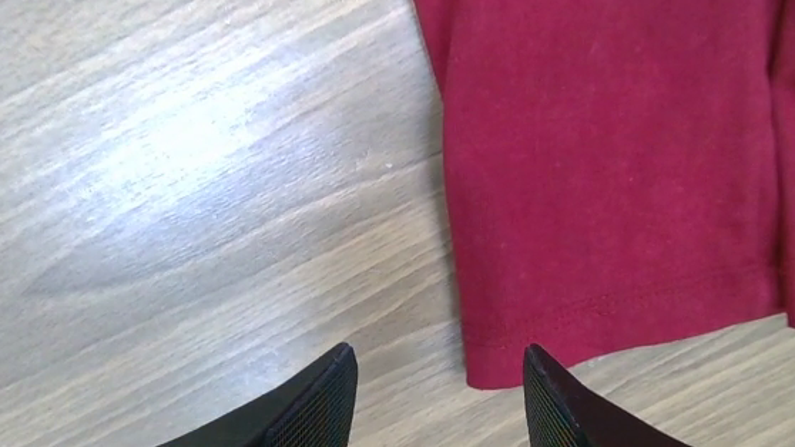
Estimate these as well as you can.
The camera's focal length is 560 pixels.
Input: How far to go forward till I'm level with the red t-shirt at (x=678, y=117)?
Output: ~8.7 cm
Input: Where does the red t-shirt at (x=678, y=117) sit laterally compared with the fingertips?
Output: 8.2 cm to the right
